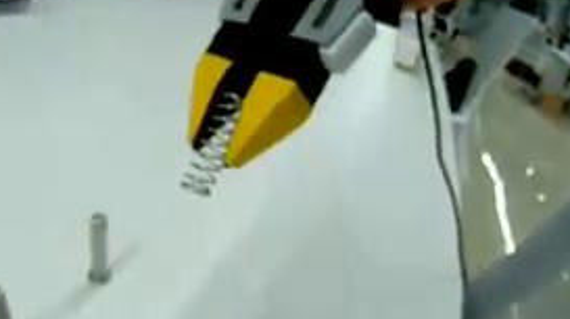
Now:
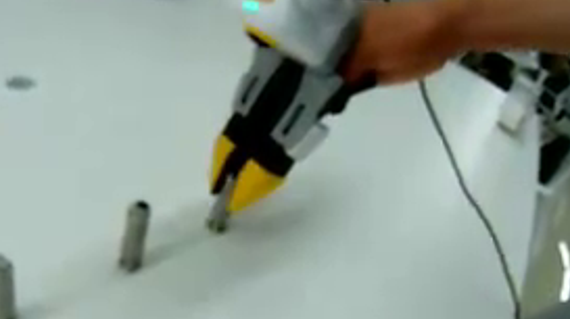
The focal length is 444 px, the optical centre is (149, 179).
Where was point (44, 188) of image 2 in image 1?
out of view
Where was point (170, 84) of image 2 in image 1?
[30, 112]
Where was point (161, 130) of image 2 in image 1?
[25, 171]
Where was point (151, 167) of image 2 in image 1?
[17, 220]
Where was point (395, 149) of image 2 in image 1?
hidden
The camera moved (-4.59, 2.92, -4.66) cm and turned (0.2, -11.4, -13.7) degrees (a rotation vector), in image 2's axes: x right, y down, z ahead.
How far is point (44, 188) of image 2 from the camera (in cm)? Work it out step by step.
In image 1: out of view, so can't triangulate
Depth by eye ≈ 37.6 cm
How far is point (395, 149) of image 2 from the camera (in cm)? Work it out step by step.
In image 1: hidden, so can't triangulate
Depth by eye ≈ 57.9 cm
